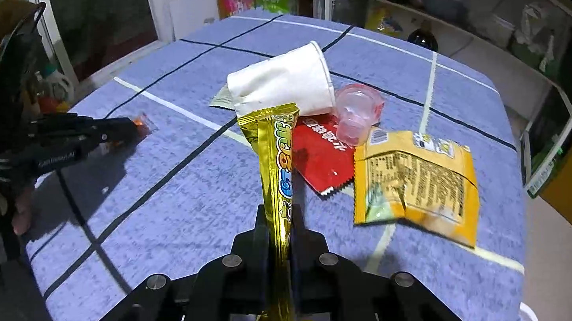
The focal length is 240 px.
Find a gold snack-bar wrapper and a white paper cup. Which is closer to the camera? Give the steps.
Gold snack-bar wrapper: at (267, 128), depth ≈ 11.7 cm
White paper cup: at (296, 76), depth ≈ 18.6 cm
Compare the depths: 11.7 < 18.6
Closer: gold snack-bar wrapper
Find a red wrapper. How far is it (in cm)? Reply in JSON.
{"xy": [322, 159], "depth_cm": 18.2}
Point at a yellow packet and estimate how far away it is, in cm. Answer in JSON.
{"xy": [419, 178], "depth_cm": 14.3}
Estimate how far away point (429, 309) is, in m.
0.049
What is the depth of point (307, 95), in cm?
18.7
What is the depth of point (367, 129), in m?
0.186
